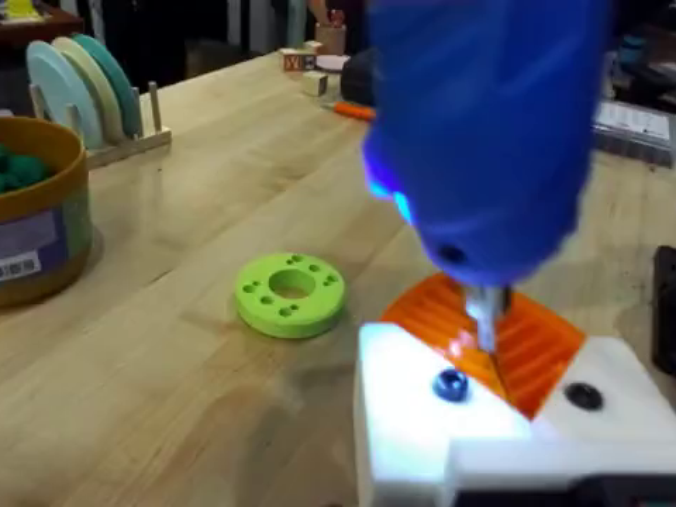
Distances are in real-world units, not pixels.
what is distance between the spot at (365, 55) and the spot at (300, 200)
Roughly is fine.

They're about 38 centimeters apart.

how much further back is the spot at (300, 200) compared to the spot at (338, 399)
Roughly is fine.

Depth difference is 21 centimeters.

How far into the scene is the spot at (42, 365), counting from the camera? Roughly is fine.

The camera is 34 centimeters from the spot at (42, 365).

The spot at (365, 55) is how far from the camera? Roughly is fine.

I'd estimate 83 centimeters.

